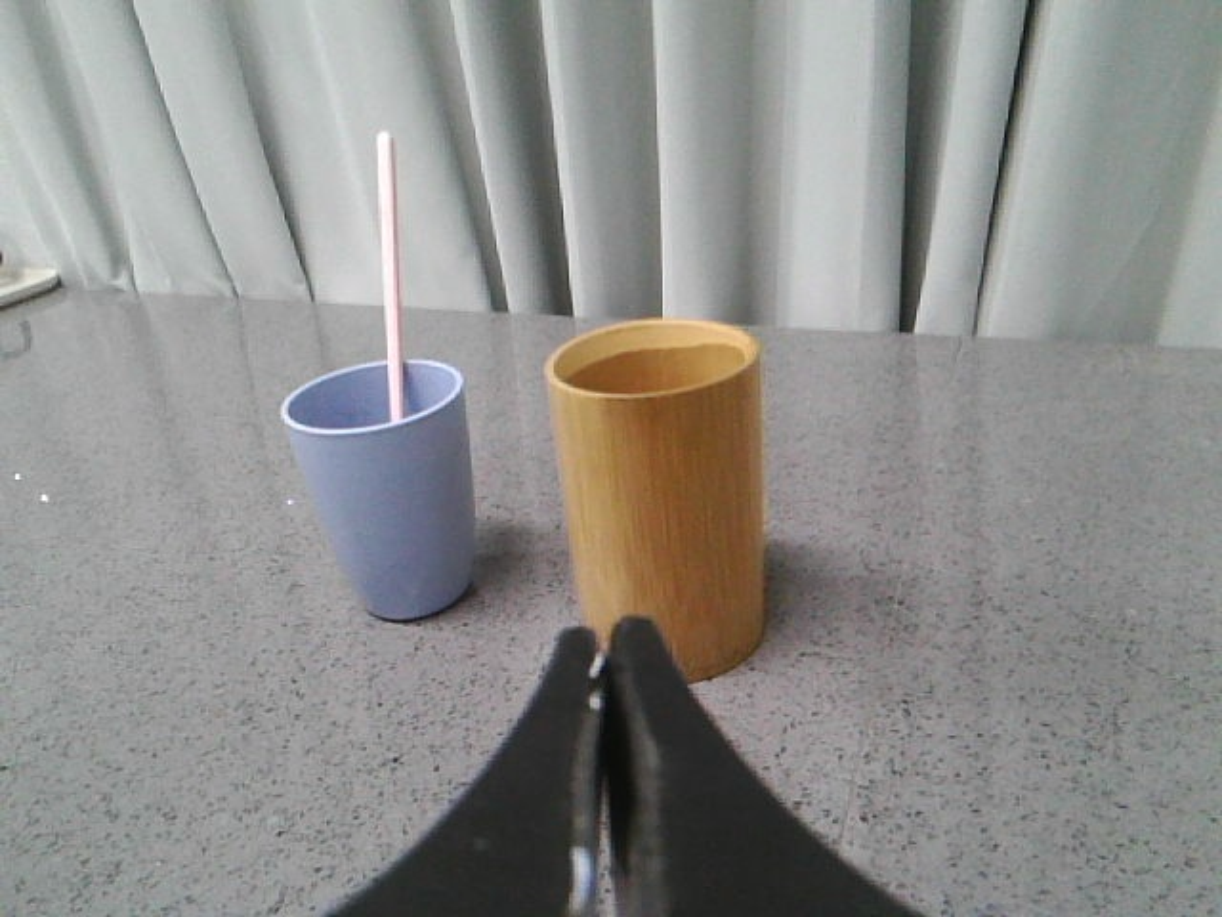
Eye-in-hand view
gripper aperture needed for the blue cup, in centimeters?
Around 6.7 cm, I'd say.
